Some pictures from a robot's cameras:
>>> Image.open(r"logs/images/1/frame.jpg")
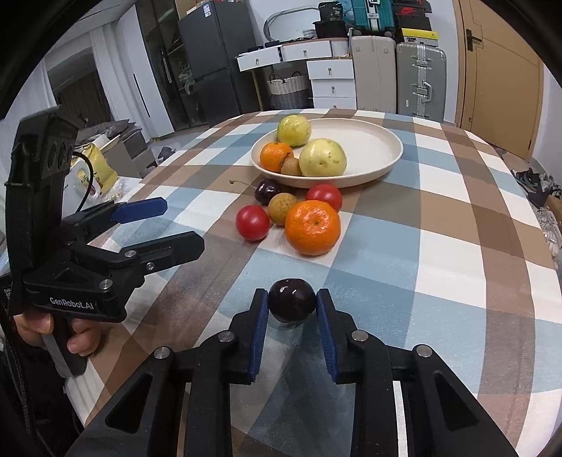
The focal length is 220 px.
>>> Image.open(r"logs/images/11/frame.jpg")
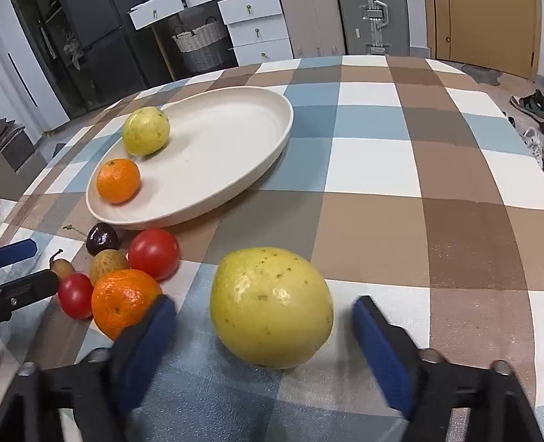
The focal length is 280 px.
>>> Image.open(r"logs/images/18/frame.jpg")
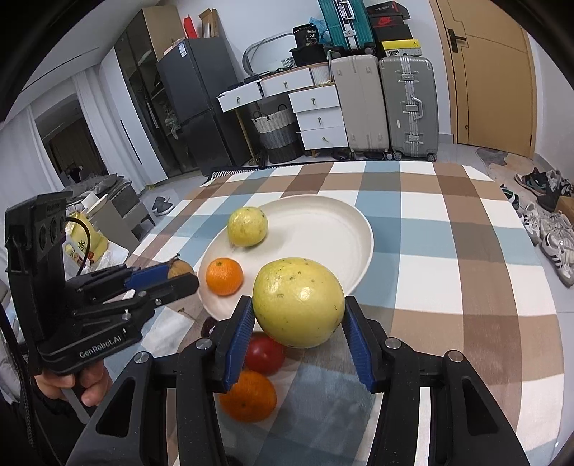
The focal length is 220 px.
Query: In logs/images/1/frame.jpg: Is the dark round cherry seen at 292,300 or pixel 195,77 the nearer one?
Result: the dark round cherry seen at 292,300
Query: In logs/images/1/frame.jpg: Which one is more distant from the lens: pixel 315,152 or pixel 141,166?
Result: pixel 141,166
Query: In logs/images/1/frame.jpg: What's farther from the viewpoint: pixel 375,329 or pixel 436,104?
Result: pixel 436,104
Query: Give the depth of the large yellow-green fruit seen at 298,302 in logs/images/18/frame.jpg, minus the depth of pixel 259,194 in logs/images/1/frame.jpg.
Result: -153 millimetres
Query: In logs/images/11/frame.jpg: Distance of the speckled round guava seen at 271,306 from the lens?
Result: 109 millimetres
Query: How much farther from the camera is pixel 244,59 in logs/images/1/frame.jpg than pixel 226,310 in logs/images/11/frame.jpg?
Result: 1685 millimetres
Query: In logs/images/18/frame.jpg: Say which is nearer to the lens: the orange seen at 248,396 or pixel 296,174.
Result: the orange seen at 248,396
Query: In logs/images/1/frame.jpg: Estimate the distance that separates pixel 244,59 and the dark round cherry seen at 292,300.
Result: 2802 millimetres
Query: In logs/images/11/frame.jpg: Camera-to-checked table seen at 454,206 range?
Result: 183 millimetres
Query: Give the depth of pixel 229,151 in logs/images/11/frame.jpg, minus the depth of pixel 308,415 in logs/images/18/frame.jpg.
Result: 136 millimetres
